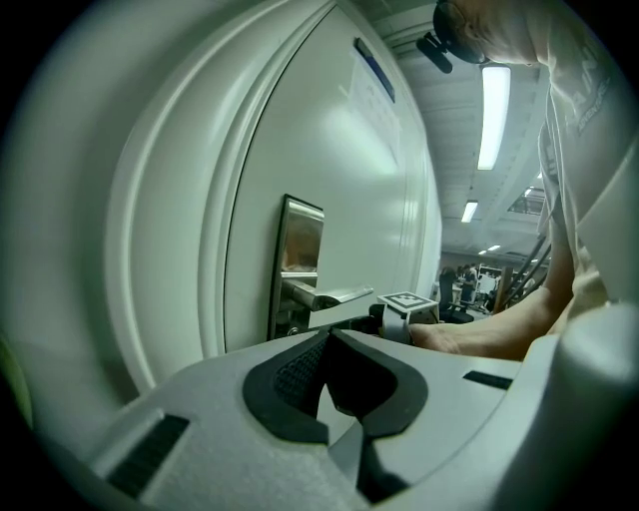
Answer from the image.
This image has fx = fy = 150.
The depth of the door at pixel (329, 180) is 0.240 meters.
From the lens, point (448, 250) is about 3.374 meters away.
When point (377, 292) and point (264, 245) are compared by distance to the camera, the closer is point (264, 245).
The distance from the camera to point (387, 209) is 0.431 meters.
The estimated distance from the door at pixel (329, 180) to point (312, 233) is 0.103 meters.
From where the picture was taken, point (312, 233) is about 0.216 meters away.
The distance from the camera to point (251, 225) is 0.162 meters.
Measured point to point, point (448, 250) and point (251, 225) are 4.755 meters apart.
